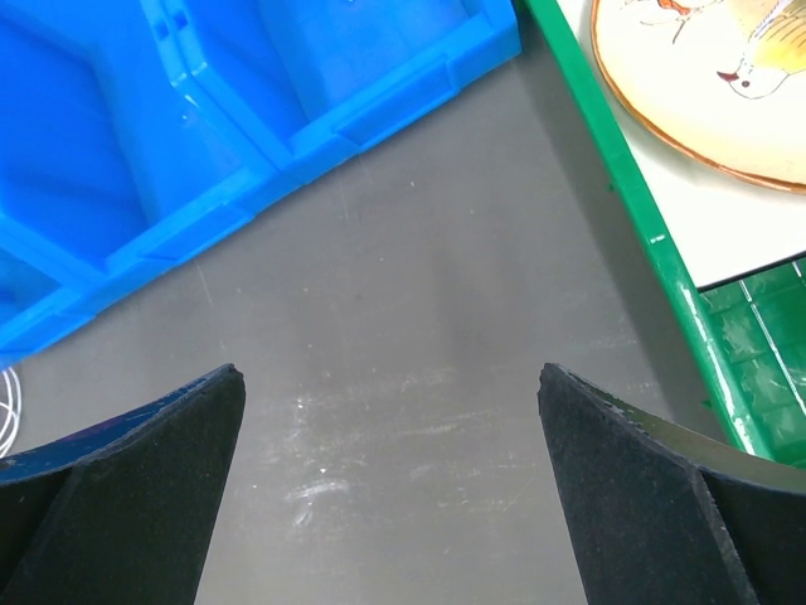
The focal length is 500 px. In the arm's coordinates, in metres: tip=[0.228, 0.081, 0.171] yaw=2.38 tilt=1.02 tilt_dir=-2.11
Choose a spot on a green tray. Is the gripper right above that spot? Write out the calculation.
Green tray: at (746, 324)
Going straight down, the gripper lands at: (482, 368)
Error right in the image: about 0.140 m
Error up in the image: about 0.024 m
Image right, in the arm's axes = (cos(yaw), sin(yaw)) = (cos(2.38), sin(2.38)) = (-0.724, 0.690)
Image up, in the arm's axes = (-sin(yaw), cos(yaw)) = (-0.690, -0.724)
Move = error right * image right + error up * image up = 0.140 * (-0.724, 0.690) + 0.024 * (-0.690, -0.724) = (-0.118, 0.079) m
New position = tip + move = (0.228, 0.081) + (-0.118, 0.079) = (0.110, 0.160) m
Distance to move = sqrt((-0.118)^2 + 0.079^2) = 0.142 m
Lined up (within 0.02 m)? 0.142 >= 0.02, so no
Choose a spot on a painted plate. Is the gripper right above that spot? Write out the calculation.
Painted plate: at (709, 72)
Going straight down, the gripper lands at: (482, 368)
Error right in the image: about 0.122 m
Error up in the image: about 0.150 m
Image right, in the arm's axes = (cos(yaw), sin(yaw)) = (cos(2.38), sin(2.38)) = (-0.724, 0.690)
Image up, in the arm's axes = (-sin(yaw), cos(yaw)) = (-0.690, -0.724)
Move = error right * image right + error up * image up = 0.122 * (-0.724, 0.690) + 0.150 * (-0.690, -0.724) = (-0.192, -0.024) m
New position = tip + move = (0.228, 0.081) + (-0.192, -0.024) = (0.036, 0.057) m
Distance to move = sqrt((-0.192)^2 + (-0.024)^2) = 0.193 m
Lined up (within 0.02 m)? 0.193 >= 0.02, so no
